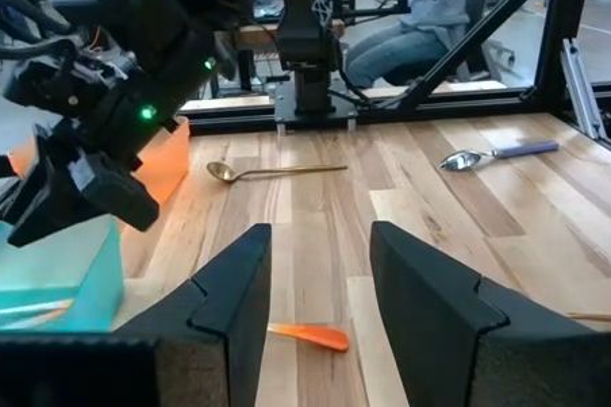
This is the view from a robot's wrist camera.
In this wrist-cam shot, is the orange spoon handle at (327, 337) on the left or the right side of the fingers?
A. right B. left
A
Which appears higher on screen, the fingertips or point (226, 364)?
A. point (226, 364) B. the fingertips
B
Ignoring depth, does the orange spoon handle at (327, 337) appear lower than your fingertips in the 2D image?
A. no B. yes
B
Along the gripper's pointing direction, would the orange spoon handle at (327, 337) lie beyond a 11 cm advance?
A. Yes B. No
A
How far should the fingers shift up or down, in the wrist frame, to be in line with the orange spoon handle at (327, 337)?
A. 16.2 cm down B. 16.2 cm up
A
